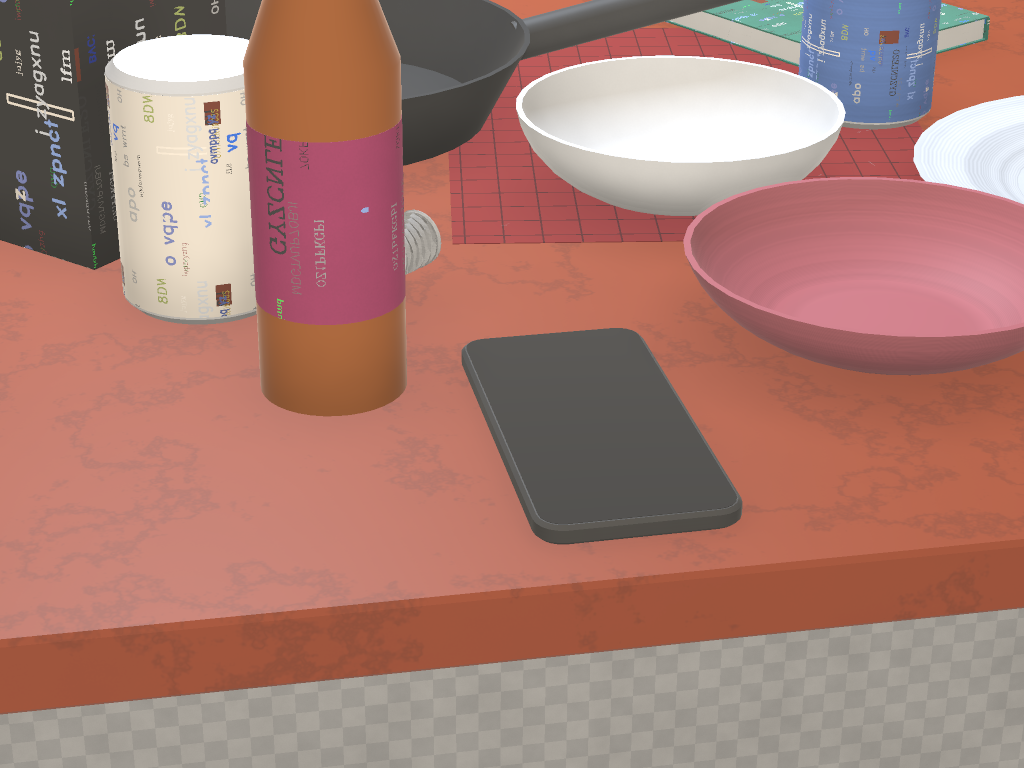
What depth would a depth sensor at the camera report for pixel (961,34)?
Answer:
127cm
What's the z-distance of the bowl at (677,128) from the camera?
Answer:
110cm
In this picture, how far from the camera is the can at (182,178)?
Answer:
88cm
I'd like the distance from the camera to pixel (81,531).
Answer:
75cm
